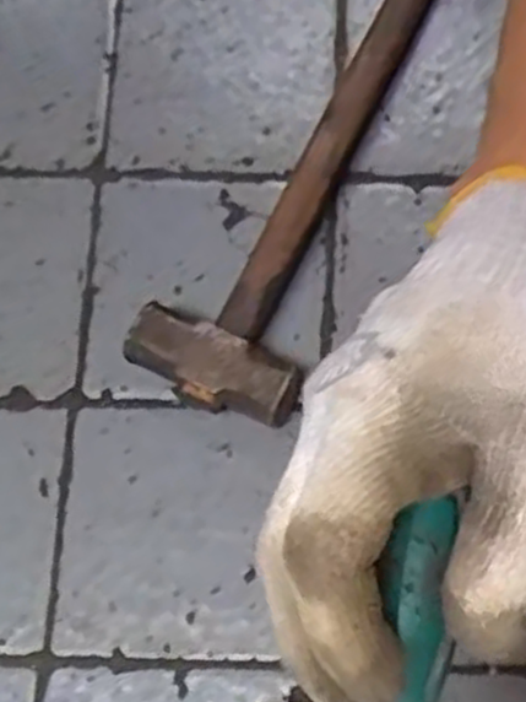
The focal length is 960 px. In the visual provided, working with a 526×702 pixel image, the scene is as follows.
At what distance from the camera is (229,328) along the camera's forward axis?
0.586 meters

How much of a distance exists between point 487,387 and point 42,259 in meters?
0.422

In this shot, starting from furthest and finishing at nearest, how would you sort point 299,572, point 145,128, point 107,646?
point 145,128 > point 107,646 > point 299,572

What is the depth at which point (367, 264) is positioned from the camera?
60.4cm

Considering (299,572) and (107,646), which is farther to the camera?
(107,646)

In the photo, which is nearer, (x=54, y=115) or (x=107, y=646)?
(x=107, y=646)

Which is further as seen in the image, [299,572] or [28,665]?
[28,665]

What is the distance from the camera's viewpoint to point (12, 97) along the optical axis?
2.105 feet

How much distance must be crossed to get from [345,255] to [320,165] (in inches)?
2.26

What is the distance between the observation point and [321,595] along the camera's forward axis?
26.2cm

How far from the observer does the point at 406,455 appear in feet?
0.866

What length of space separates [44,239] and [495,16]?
1.059ft

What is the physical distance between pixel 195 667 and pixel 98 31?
404 millimetres

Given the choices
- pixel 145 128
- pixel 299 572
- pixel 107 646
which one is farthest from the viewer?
pixel 145 128

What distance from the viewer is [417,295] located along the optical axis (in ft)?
0.929

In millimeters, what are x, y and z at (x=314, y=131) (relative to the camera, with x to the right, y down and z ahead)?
(34, -137, 614)

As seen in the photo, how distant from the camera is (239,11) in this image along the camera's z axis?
2.104ft

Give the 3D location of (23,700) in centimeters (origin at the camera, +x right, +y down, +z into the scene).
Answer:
(-13.5, 20.0, 56.4)

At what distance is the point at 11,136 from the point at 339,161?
207 millimetres

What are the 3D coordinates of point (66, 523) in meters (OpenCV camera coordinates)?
(-0.114, 0.104, 0.589)

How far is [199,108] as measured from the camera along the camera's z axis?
2.083 feet

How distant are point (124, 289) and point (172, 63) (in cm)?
15.1

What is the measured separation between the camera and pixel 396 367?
0.267m
